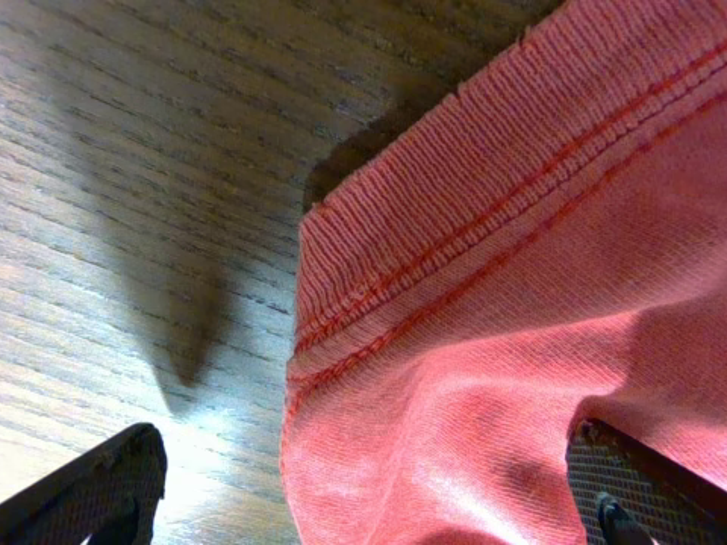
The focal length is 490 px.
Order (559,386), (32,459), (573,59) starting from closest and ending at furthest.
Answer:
(573,59) < (559,386) < (32,459)

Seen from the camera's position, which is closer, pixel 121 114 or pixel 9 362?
pixel 121 114

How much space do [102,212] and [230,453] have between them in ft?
0.20

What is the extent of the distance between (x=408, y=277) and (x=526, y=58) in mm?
34

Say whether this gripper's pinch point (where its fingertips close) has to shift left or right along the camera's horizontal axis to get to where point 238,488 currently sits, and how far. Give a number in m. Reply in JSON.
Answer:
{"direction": "left", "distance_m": 0.029}

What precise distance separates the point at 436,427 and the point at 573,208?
0.164ft

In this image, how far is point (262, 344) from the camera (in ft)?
0.30

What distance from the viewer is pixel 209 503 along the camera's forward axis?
0.394ft

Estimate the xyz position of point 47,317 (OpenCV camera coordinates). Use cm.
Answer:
(-5.7, 0.8, 8.9)

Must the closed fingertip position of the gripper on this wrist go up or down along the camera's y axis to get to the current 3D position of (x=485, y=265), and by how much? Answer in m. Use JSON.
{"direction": "up", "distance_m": 0.035}

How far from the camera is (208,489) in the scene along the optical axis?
0.384ft

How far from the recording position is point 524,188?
0.07m

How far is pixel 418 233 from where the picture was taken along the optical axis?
2.89 inches

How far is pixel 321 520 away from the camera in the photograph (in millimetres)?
103

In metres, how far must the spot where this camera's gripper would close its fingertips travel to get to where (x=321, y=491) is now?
0.01

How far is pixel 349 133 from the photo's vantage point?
6.9 cm

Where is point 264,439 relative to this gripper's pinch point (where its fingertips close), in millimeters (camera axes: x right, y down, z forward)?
(-21, 2, 11)

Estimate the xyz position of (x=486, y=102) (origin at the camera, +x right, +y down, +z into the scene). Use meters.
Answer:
(0.016, -0.023, 0.065)

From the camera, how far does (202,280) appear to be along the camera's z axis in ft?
0.28

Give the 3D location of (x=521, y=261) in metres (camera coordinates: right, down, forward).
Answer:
(0.024, -0.002, 0.073)

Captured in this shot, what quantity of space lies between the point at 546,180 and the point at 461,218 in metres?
0.01

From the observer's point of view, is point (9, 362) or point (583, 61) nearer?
point (583, 61)

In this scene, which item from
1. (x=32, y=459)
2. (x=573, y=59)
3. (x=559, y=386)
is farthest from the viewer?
(x=32, y=459)

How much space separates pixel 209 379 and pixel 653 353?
82 mm

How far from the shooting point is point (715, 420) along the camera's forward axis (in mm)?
91

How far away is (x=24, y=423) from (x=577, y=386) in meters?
0.11

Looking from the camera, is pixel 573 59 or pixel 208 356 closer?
pixel 573 59
